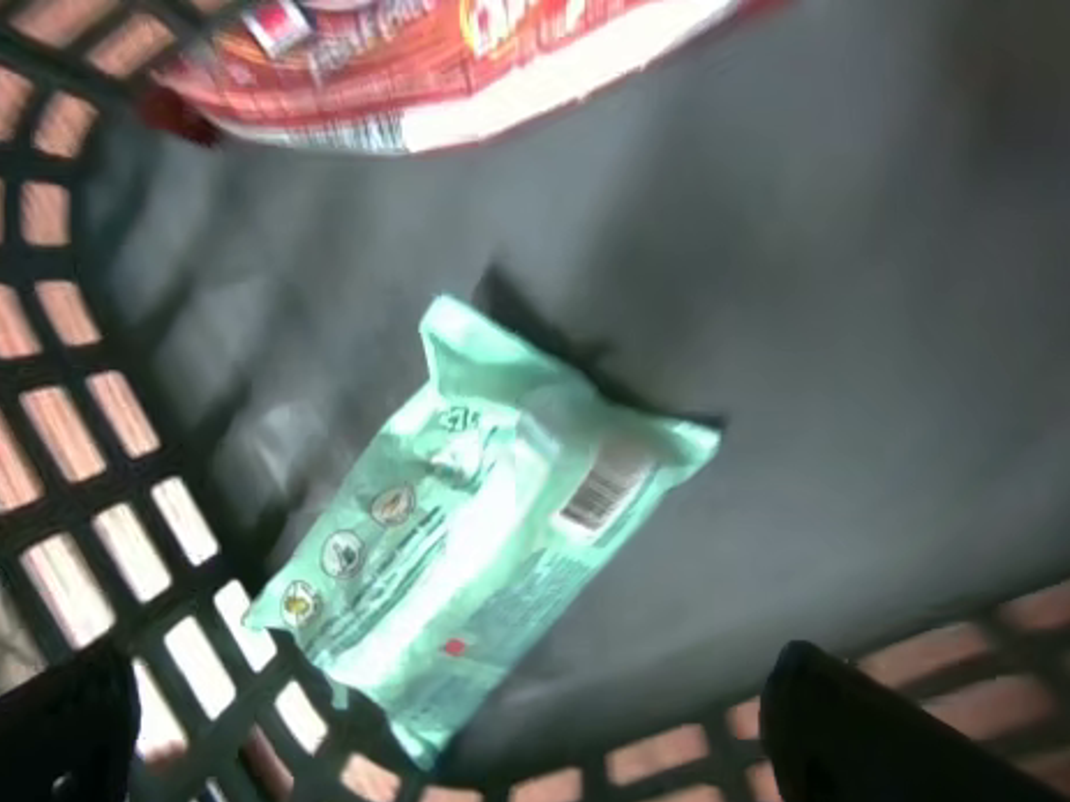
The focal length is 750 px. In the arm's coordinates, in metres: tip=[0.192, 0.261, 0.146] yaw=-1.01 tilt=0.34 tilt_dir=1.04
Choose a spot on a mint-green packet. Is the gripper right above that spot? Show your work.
Mint-green packet: pixel (511, 477)
Going straight down, the gripper lands at: (504, 496)
Gap right in the image ≈ 0.002 m
Gap up in the image ≈ 0.005 m
Image right, in the arm's axes = (cos(yaw), sin(yaw)) = (cos(-1.01), sin(-1.01)) = (0.532, -0.847)
Image up, in the arm's axes = (-sin(yaw), cos(yaw)) = (0.847, 0.532)
Move = gap right × image right + gap up × image up = 0.002 × (0.532, -0.847) + 0.005 × (0.847, 0.532) = (0.005, 0.001) m
New position = tip + move = (0.192, 0.261) + (0.005, 0.001) = (0.197, 0.262) m
Distance to move = √(0.005² + 0.001²) = 0.005 m
Lined up (within 0.02 m)? 0.005 < 0.02, so yes
